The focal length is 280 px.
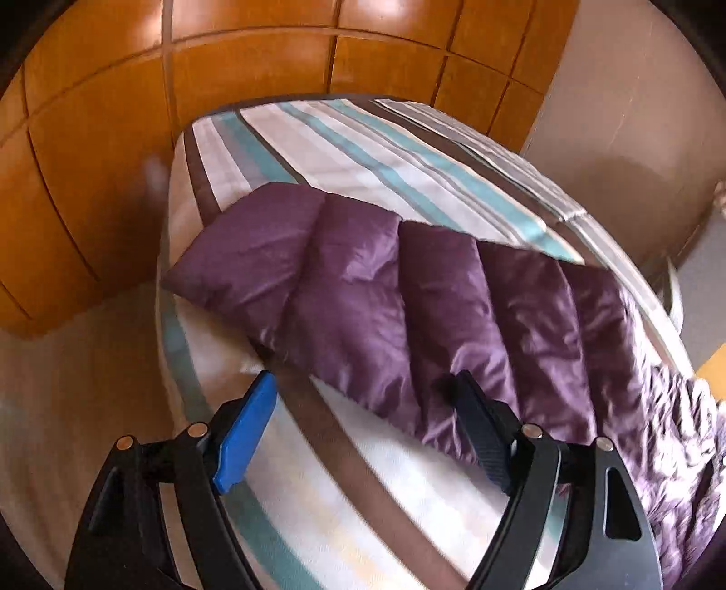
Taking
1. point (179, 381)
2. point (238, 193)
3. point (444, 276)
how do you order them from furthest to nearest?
1. point (238, 193)
2. point (444, 276)
3. point (179, 381)

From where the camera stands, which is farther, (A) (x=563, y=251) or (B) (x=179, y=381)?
(A) (x=563, y=251)

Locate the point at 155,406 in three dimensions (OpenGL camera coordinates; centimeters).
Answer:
(-50.8, -25.5, -51.5)

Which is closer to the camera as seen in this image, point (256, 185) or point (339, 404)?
point (339, 404)

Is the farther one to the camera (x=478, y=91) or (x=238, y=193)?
(x=478, y=91)

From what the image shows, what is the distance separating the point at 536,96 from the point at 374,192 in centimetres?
135.3

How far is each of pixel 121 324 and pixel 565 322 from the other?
3.177 ft

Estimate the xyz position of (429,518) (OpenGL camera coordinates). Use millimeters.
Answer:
(28, -88, -86)

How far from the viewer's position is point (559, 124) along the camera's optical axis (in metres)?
0.89

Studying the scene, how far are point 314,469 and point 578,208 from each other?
461 millimetres

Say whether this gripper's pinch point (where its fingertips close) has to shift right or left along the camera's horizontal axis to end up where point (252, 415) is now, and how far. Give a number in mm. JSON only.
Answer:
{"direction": "left", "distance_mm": 38}

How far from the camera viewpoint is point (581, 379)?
0.11 metres

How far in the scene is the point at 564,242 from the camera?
235 millimetres

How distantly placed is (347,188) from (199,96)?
1.723ft

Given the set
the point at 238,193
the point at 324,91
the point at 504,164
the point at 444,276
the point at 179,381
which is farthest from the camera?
the point at 324,91

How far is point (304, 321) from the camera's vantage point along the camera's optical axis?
0.353ft

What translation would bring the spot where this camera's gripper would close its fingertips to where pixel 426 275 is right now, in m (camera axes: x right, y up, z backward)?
(0.033, 0.049, -0.008)

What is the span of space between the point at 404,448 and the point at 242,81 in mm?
705

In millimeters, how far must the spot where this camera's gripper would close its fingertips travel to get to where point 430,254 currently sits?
74

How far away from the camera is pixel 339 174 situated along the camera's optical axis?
238 millimetres

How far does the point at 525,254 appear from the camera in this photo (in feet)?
0.48

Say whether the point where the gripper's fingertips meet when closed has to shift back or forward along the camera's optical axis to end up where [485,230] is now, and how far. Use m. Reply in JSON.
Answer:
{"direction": "forward", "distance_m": 0.086}

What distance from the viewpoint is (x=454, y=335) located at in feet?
0.39

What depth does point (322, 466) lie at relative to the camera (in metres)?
0.10

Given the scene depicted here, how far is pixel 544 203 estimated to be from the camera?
28.3cm

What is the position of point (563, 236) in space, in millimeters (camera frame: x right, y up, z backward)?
(223, 74, -242)

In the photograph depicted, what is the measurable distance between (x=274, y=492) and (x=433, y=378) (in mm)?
79
